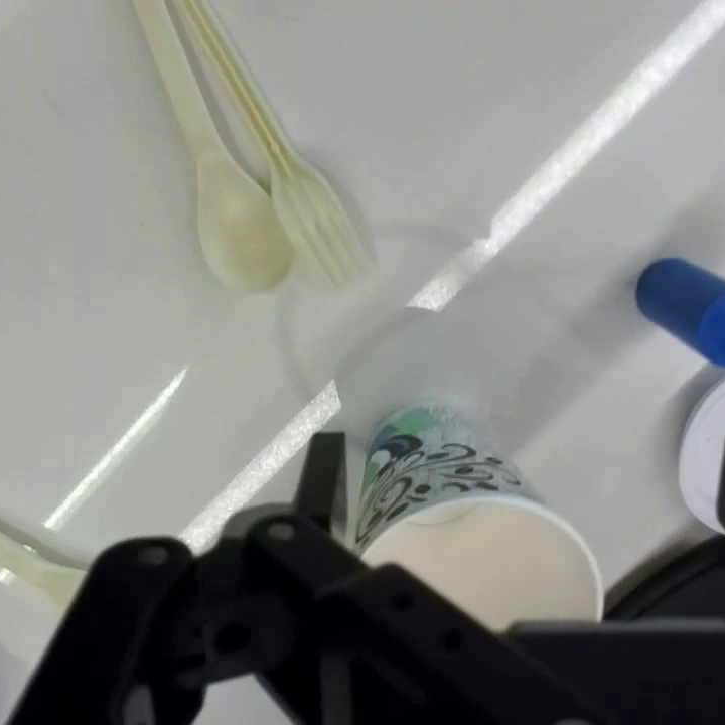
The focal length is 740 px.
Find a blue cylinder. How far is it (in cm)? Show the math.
Pixel: (703, 310)
Opposite edges: (686, 345), (718, 276)
Apparent span = sqrt((718 - 686)^2 + (345 - 276)^2) = 76 px
True span: about 2.9 cm
Depth = focal length * true span / apparent span = 740 * 2.9 / 76 = 28.2 cm
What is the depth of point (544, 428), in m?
0.348
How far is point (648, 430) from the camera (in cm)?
35.4
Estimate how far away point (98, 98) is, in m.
0.283
